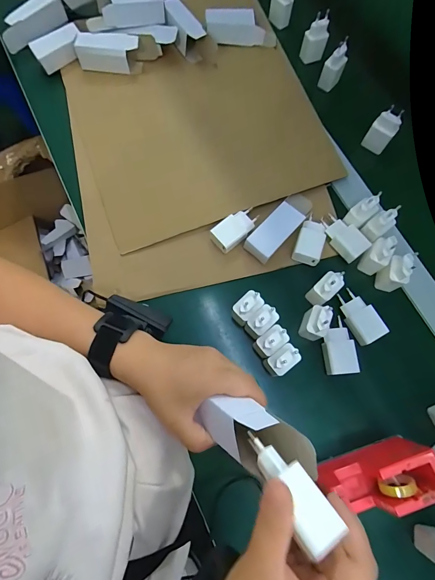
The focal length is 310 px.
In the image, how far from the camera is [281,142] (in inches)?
23.73

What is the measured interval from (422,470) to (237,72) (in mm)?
662

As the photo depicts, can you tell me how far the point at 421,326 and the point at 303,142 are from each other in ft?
1.259

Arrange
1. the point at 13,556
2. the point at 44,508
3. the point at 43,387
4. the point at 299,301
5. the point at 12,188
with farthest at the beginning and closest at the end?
the point at 12,188, the point at 299,301, the point at 43,387, the point at 44,508, the point at 13,556

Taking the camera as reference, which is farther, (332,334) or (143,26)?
(143,26)

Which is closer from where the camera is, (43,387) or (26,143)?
(43,387)

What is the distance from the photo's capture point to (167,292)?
0.465 metres

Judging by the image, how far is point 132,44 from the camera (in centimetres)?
52.8

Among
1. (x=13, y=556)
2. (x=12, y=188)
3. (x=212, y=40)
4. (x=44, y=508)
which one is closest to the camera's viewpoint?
(x=13, y=556)

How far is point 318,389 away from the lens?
0.454 metres

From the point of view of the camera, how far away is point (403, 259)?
425 millimetres

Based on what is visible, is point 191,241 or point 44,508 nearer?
point 44,508

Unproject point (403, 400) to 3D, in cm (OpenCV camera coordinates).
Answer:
(25.9, 15.5, 43.6)

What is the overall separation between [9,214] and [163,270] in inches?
27.81

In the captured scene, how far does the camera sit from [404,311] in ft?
1.534

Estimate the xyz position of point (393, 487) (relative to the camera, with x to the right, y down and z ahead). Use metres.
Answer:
(0.197, 0.221, 0.350)

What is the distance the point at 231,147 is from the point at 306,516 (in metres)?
0.595

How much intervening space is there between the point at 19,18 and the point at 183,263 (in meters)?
0.570

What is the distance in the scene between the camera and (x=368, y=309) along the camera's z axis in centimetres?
44.4

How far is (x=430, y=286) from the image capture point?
1.626 feet

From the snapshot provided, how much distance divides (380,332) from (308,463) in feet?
0.913

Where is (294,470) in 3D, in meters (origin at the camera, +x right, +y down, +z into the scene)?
(0.050, 0.119, 0.206)

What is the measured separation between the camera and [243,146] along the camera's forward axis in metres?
0.610
